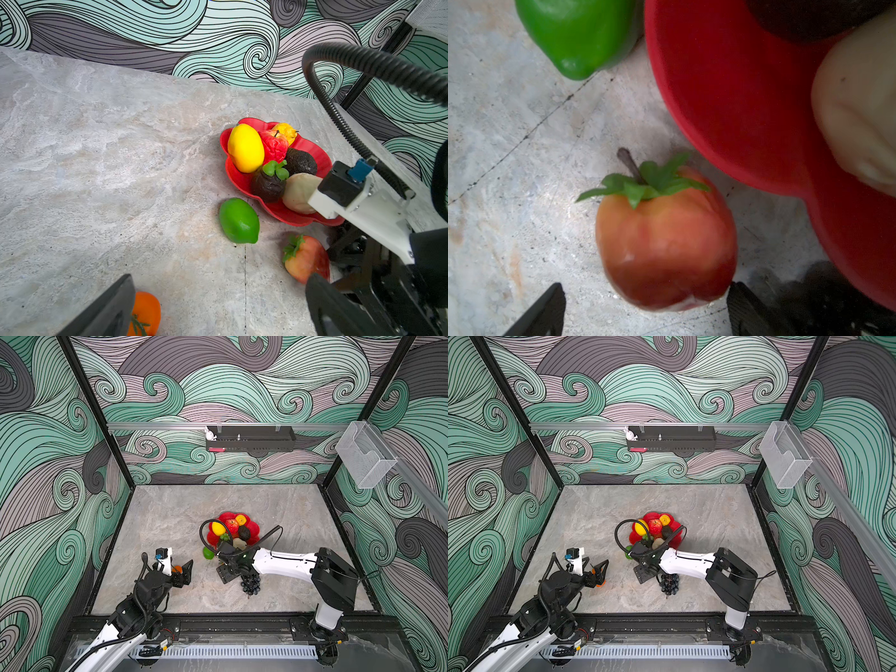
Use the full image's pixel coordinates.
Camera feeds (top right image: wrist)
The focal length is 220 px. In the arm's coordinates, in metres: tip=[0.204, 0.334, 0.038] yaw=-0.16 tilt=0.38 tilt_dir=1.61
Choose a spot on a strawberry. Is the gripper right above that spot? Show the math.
Strawberry: at (665, 245)
Where the gripper would land: (643, 294)
Gap right in the image ≈ 0.009 m
Gap up in the image ≈ 0.028 m
Image right, in the arm's axes = (cos(yaw), sin(yaw)) = (cos(-0.16), sin(-0.16)) = (0.987, -0.159)
Image up, in the arm's axes = (-sin(yaw), cos(yaw)) = (0.159, 0.987)
Move = gap right × image right + gap up × image up = 0.009 × (0.987, -0.159) + 0.028 × (0.159, 0.987) = (0.013, 0.026) m
Goal = tip + move = (0.204, 0.334) + (0.013, 0.026) = (0.217, 0.360) m
Distance to move = √(0.013² + 0.026²) = 0.029 m
Lined up (within 0.02 m)? 0.029 ≥ 0.02, so no
